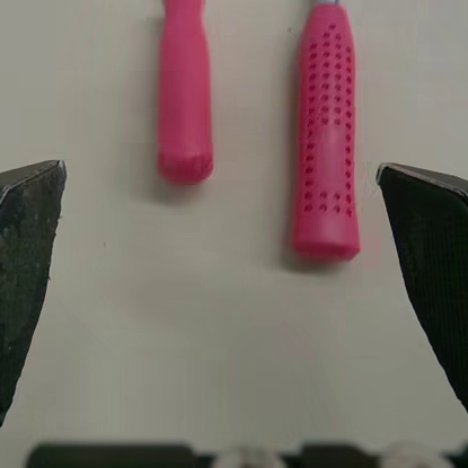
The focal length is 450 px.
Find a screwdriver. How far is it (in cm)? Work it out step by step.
Pixel: (184, 79)
Edge pixels: (160, 55), (208, 55)
Span in pixels = 208 - 160 = 48 px
Physical span ~ 1.9 cm
Distance = focal length * physical span / span in pixels = 450 * 1.9 / 48 = 17.8 cm
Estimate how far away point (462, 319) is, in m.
0.069
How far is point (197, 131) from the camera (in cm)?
16.1
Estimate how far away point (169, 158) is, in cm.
15.8
